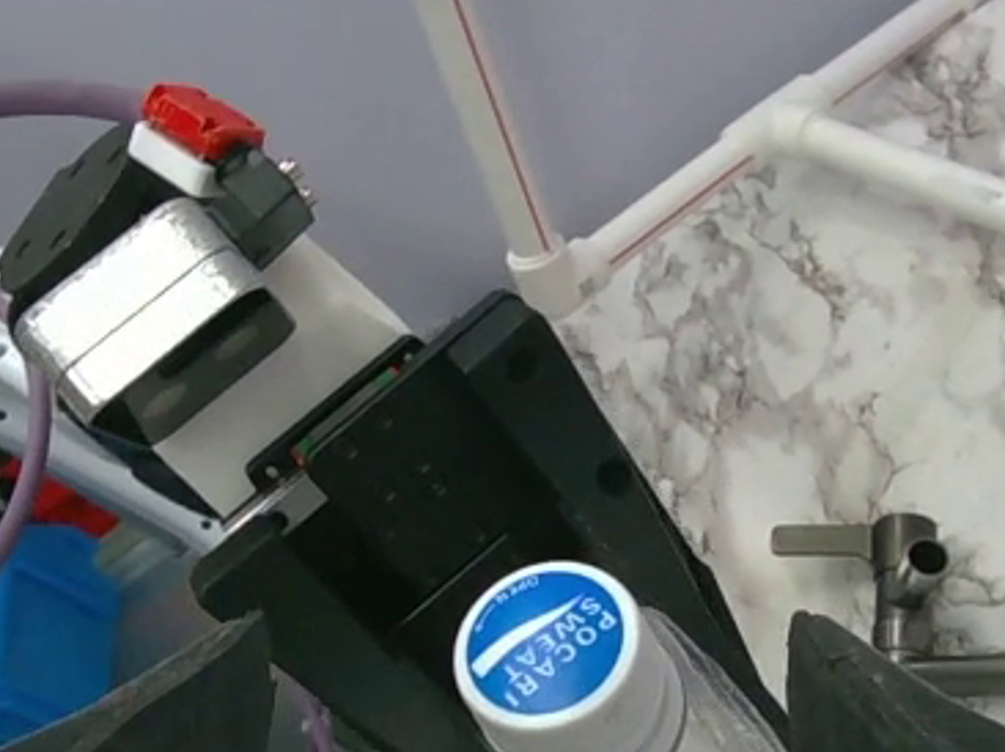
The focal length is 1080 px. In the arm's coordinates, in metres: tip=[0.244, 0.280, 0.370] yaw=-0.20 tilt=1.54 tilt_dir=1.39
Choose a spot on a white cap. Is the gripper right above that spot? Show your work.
White cap: at (569, 687)
Where the gripper would land: (567, 668)
Error right in the picture: about 0.001 m
Error up in the picture: about -0.003 m
Picture right, in the arm's axes = (cos(yaw), sin(yaw)) = (cos(-0.20), sin(-0.20)) = (0.980, -0.199)
Picture up, in the arm's axes = (-sin(yaw), cos(yaw)) = (0.199, 0.980)
Move = error right * picture right + error up * picture up = 0.001 * (0.980, -0.199) + (-0.003) * (0.199, 0.980) = (0.000, -0.003) m
Target = tip + move = (0.244, 0.280) + (0.000, -0.003) = (0.244, 0.277) m
Distance to move = sqrt(0.000^2 + (-0.003)^2) = 0.003 m
Lined up (within 0.02 m)? 0.003 < 0.02, so yes
